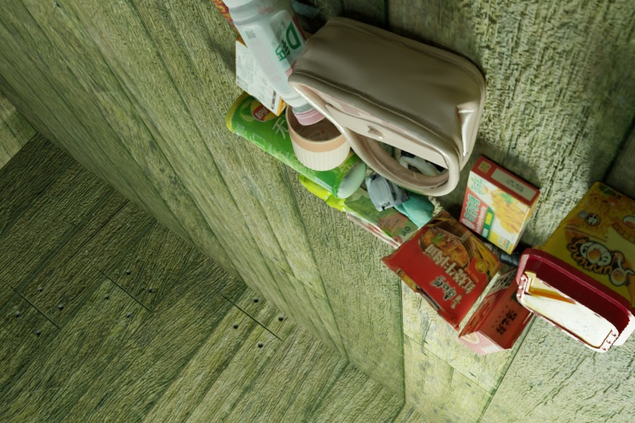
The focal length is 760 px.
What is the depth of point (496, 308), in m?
1.009
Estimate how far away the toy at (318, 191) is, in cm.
127.3
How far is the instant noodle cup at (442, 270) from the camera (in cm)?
101.3
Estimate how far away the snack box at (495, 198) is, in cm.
89.5
